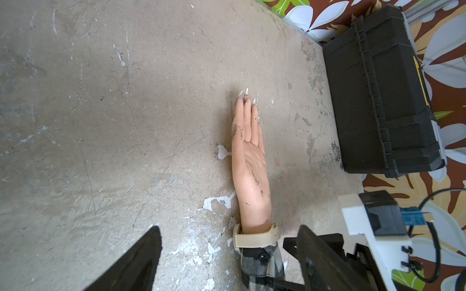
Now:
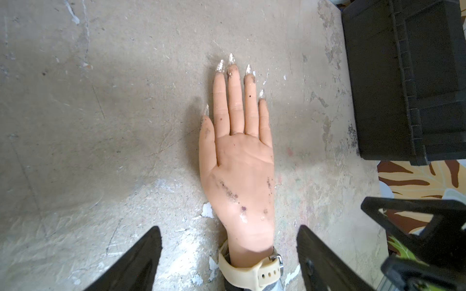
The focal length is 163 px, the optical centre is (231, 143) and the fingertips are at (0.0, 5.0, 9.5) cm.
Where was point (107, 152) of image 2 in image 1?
[137, 154]
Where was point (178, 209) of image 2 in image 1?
[185, 201]
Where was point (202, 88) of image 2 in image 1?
[206, 109]
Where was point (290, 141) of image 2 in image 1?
[277, 153]
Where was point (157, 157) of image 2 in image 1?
[171, 160]
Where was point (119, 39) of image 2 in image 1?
[149, 75]
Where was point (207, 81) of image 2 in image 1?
[210, 104]
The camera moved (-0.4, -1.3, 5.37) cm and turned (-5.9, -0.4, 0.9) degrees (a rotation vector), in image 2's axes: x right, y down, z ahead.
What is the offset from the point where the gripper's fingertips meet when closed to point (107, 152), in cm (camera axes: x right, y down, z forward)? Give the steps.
Same point in image 1: (137, 154)
Lens distortion: small
Corrected for the turn = (137, 154) rotated by (5.9, 0.4, -0.9) degrees = (139, 139)
Parallax in x = 139 - 107 = 32 px
Pixels from centre = 139 - 231 = -92 px
Depth = (focal length * move right - pixels from centre * move ahead) / parallax = (163 * (-0.4) - (-92) * 5.37) / 32 = (-65.2 - (-494.04)) / 32 = 428.84 / 32 = 13.4 cm
Right of the camera = (x - centre x) * depth / focal length = (107 - 231) * 13.4 / 163 = -10.2 cm
Down from the camera = (y - centre y) * depth / focal length = (152 - 143) * 13.4 / 163 = 0.7 cm
Offset = (right, down, depth) - fingertips = (-10.2, 0.7, 13.4) - (0.0, 5.0, 9.5) = (-10.2, -4.3, 3.9) cm
Between the fingers? no
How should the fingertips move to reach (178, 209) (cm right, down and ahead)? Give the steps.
Same point in image 1: (185, 201)
Lens distortion: small
Corrected for the turn = (185, 201) rotated by (5.9, 0.4, -0.9) degrees = (188, 183)
Parallax in y = 183 - 209 = -26 px
Pixels from centre = 183 - 143 = 40 px
Depth = (focal length * move down - pixels from centre * move ahead) / parallax = (163 * (-1.3) - 40 * 5.37) / (-26) = (-211.9 - 214.8) / (-26) = -426.7 / (-26) = 16.4 cm
Right of the camera ≈ -5.3 cm
Down from the camera ≈ 6.3 cm
Offset = (right, down, depth) - fingertips = (-5.3, 6.3, 16.4) - (0.0, 5.0, 9.5) = (-5.3, 1.3, 6.9) cm
Between the fingers? no
